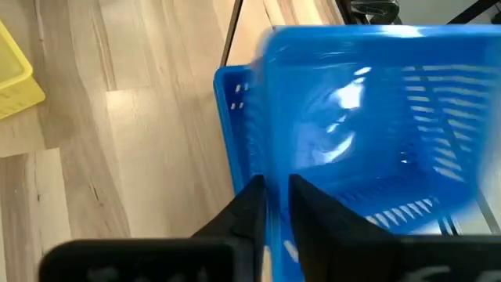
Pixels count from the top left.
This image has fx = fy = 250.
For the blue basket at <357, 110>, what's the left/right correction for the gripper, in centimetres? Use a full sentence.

The off-center distance of the blue basket at <357, 110> from the gripper centerline is 6.1 cm right.

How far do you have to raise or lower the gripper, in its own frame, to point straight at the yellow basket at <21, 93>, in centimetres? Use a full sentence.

The TCP, moving up or down in gripper coordinates to center on the yellow basket at <21, 93>, needs to go 2.3 cm up.

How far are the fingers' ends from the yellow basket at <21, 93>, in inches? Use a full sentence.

From the end effector fingertips to the yellow basket at <21, 93> it is 8.5 in.

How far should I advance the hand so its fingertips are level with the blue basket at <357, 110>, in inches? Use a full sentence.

The remaining forward travel before the fingers are even with the blue basket at <357, 110> is 3.1 in.

